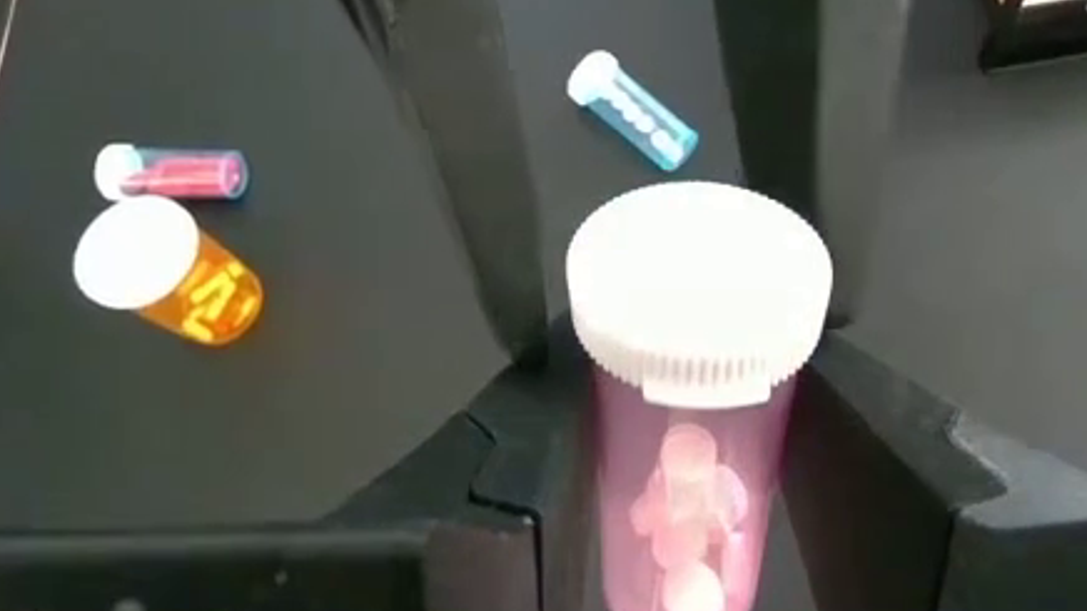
Prompt: Approaching the round cap at (143,240) to sweep it apart from the pink bottle at (696,265): come at it from the left or right, in camera terms?
A: right
B: left
Response: A: right

Prompt: Suppose two grippers wait at opposite side edges of the image. Which one, right or left, has the longer reach to the round cap at (143,240)?
A: right
B: left
Response: A: right

